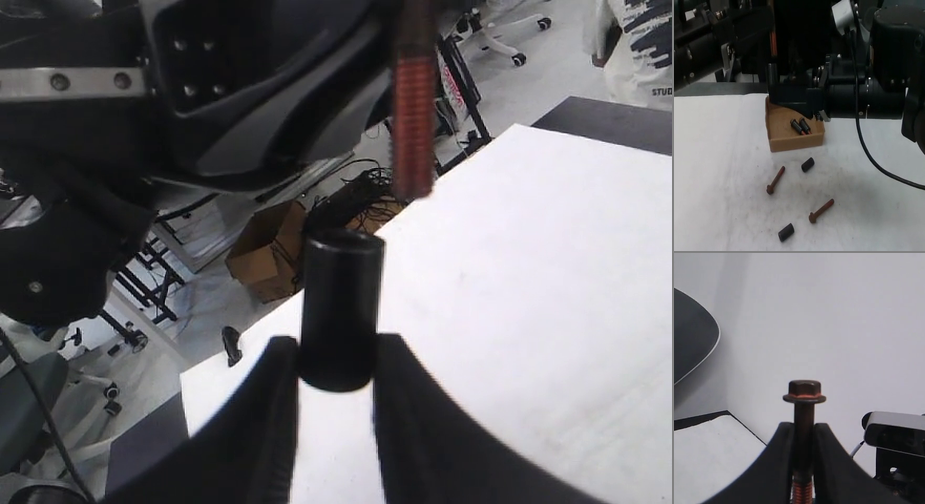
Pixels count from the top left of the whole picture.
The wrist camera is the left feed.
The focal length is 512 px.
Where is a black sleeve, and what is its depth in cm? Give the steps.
Position in the image: (338, 307)
Edge pixels: (332, 392), (346, 229)
Size in the image = √((346 − 332)² + (392 − 229)²) = 164 px
Actual size ≈ 3.3 cm
Distance from the camera = focal length × actual size ÷ size in the image = 512 × 3.3 ÷ 164 = 10.3 cm
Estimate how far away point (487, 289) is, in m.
0.527
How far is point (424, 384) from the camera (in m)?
0.092
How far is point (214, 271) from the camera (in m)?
2.898
